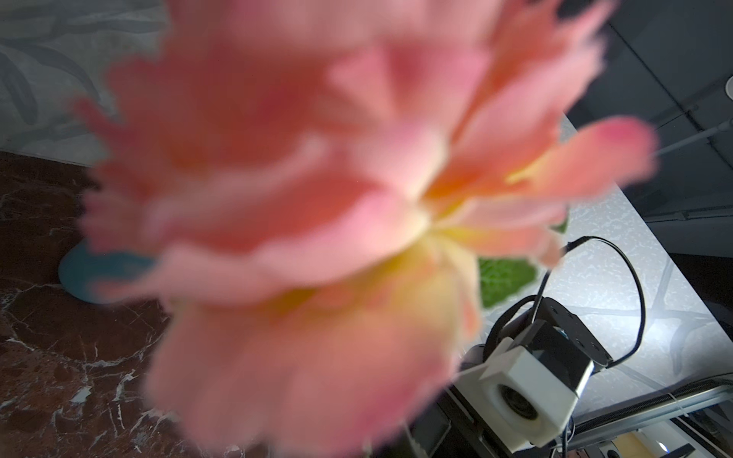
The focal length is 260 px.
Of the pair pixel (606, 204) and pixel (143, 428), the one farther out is pixel (606, 204).
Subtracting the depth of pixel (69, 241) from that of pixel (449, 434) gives -23.7 cm.
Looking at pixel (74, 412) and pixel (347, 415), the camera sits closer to pixel (347, 415).
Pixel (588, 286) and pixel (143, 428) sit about 100.4 cm from each other.
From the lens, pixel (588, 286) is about 70.5 cm away.
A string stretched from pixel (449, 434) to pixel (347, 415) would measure 14.3 cm.
